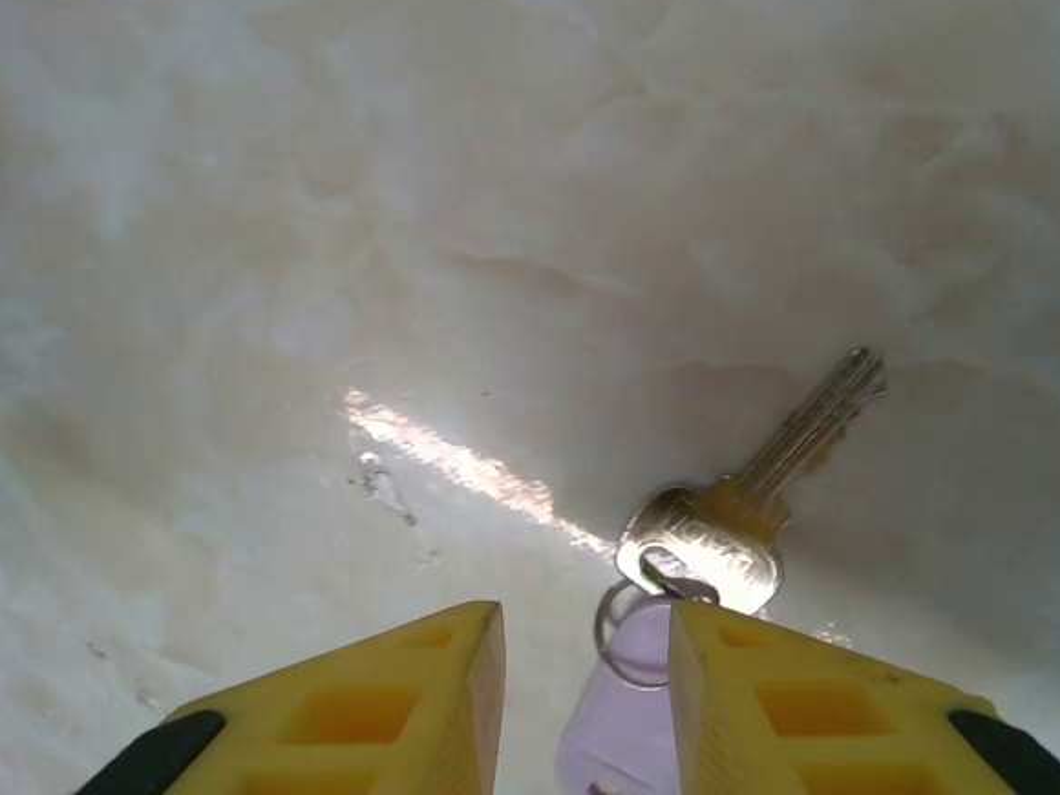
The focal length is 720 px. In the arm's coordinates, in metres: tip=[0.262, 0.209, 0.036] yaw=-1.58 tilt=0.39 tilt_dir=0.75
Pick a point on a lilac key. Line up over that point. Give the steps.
Lilac key: at (616, 748)
Going straight down, the gripper lands at: (631, 550)
Error right in the image ≈ -0.003 m
Error up in the image ≈ -0.039 m
Image right, in the arm's axes = (cos(yaw), sin(yaw)) = (cos(-1.58), sin(-1.58)) = (-0.009, -1.000)
Image up, in the arm's axes = (-sin(yaw), cos(yaw)) = (1.000, -0.009)
Move = error right × image right + error up × image up = -0.003 × (-0.009, -1.000) + (-0.039) × (1.000, -0.009) = (-0.039, 0.003) m
Target = tip + move = (0.262, 0.209) + (-0.039, 0.003) = (0.223, 0.212) m
Distance to move = √((-0.039)² + 0.003²) = 0.039 m
Lined up to begin with (within 0.02 m)? 0.039 ≥ 0.02, so no
